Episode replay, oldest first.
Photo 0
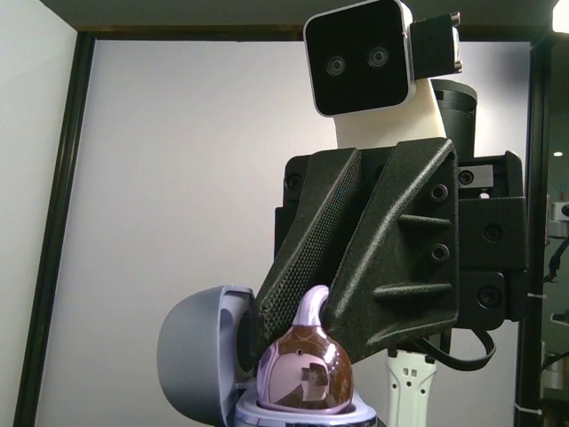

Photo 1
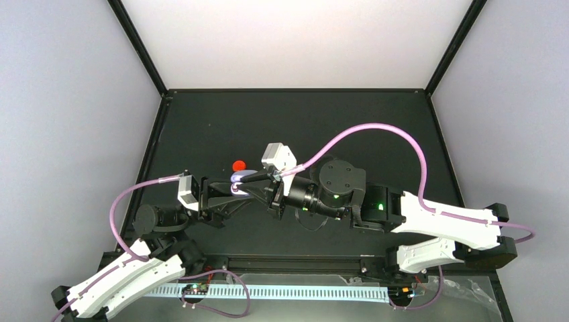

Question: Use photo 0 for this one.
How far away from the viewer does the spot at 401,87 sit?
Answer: 152 mm

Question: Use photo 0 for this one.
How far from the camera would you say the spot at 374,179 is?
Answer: 133 mm

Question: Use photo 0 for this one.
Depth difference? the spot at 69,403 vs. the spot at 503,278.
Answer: 755 mm

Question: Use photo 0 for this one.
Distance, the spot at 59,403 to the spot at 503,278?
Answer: 1042 mm

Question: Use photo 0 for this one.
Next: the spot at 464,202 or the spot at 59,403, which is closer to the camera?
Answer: The spot at 464,202

